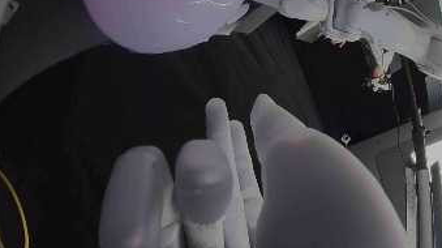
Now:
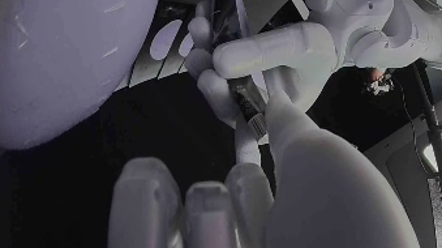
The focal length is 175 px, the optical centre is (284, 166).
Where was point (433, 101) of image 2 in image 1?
[426, 108]
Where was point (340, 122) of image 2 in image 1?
[337, 110]
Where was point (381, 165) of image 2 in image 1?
[370, 158]
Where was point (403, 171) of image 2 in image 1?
[390, 168]
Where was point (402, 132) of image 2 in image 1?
[394, 132]
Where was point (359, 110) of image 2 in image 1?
[356, 102]
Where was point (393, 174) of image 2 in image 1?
[380, 169]
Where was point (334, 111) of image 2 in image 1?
[332, 98]
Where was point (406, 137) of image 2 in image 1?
[397, 138]
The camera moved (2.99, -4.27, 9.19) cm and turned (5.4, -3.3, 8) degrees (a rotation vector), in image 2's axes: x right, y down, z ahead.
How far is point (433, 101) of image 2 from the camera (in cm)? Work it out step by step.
In image 1: (426, 108)
Lens distortion: too large to triangulate
Depth by eye ≈ 217.2 cm
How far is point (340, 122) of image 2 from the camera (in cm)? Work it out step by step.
In image 1: (337, 110)
Lens distortion: too large to triangulate
Depth by eye ≈ 281.4 cm
